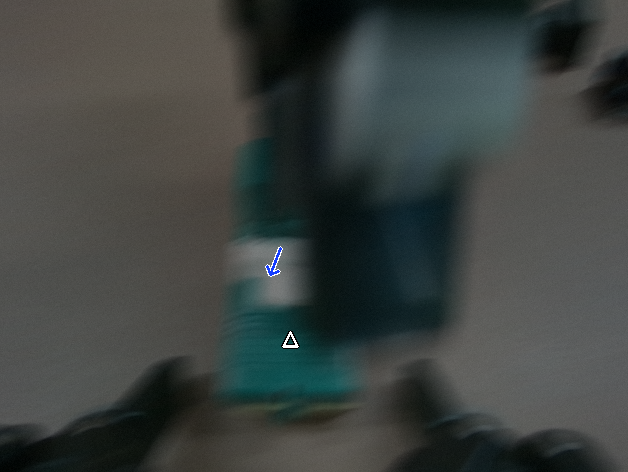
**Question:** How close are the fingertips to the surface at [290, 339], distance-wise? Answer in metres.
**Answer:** approximately 0.04 m

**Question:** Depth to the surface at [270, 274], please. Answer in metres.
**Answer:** approximately 0.13 m

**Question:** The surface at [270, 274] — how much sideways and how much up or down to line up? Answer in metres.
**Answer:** left: 0.01 m and up: 0.05 m

